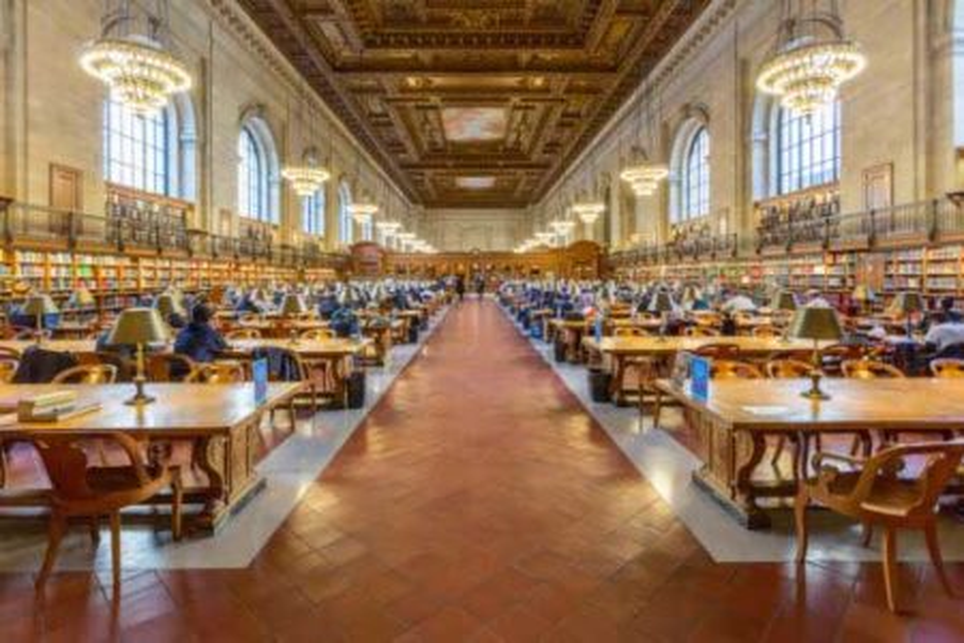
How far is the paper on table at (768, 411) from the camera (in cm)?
361.8
